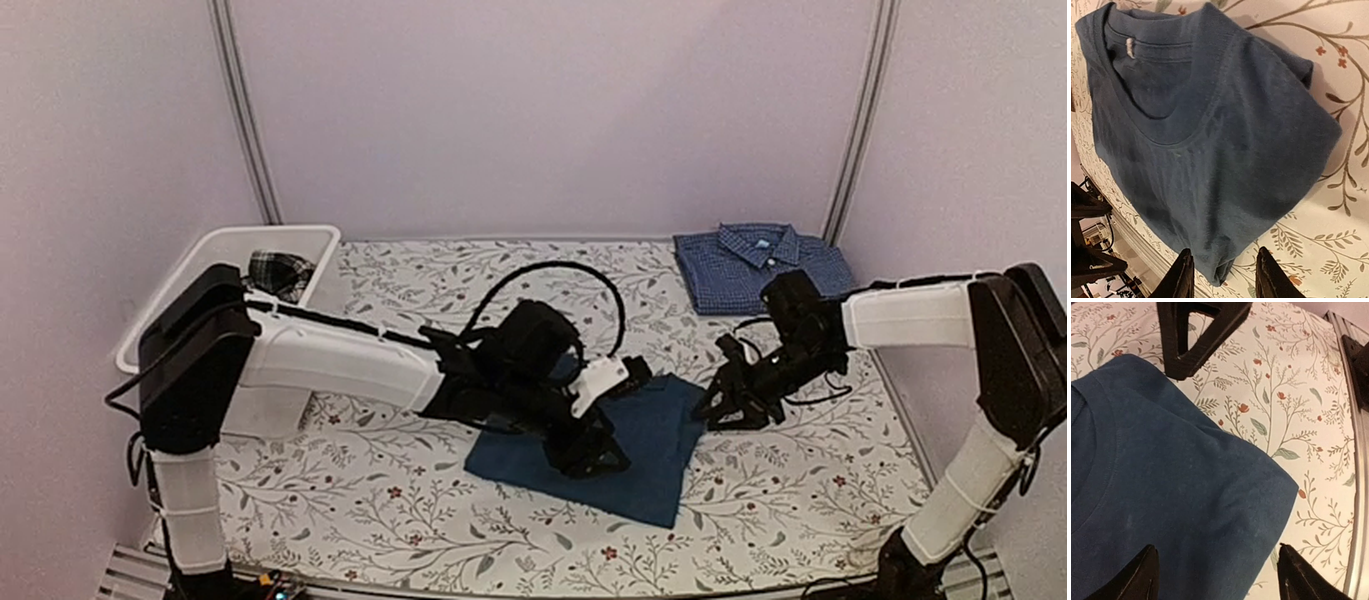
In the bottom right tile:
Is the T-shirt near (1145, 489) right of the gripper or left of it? Left, judging by the image.
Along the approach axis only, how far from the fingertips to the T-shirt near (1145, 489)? I'd say 7.2cm.
